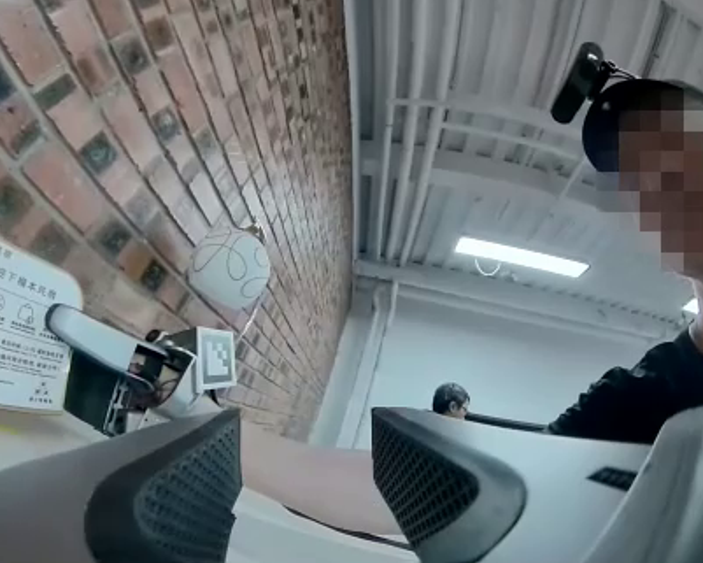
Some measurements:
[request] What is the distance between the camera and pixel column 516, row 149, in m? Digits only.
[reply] 1.887
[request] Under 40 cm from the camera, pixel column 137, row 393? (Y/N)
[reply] Y.
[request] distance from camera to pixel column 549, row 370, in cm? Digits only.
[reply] 303.7
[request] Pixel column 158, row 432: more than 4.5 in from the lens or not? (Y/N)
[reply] N.
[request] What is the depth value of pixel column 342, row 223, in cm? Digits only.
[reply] 179.7
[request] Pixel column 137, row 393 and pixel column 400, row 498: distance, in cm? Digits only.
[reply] 23.9
